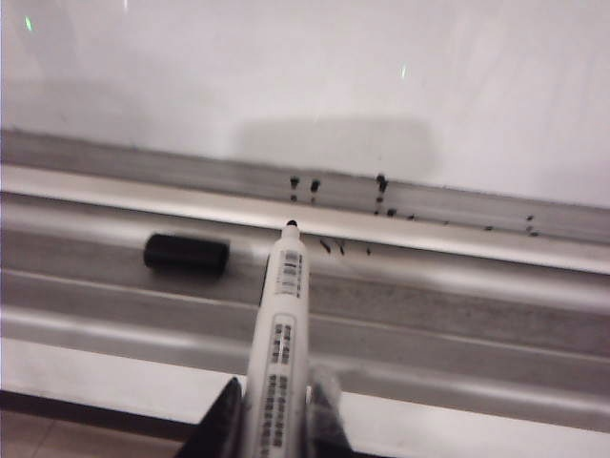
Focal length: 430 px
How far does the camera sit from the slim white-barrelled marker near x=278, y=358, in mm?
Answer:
104
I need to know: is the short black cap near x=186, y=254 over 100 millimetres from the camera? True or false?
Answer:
true
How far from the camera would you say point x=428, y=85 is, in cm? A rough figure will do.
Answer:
15
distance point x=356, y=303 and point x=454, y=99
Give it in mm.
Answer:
85
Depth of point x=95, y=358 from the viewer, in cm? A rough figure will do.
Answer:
16
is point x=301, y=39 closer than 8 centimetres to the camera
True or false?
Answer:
false
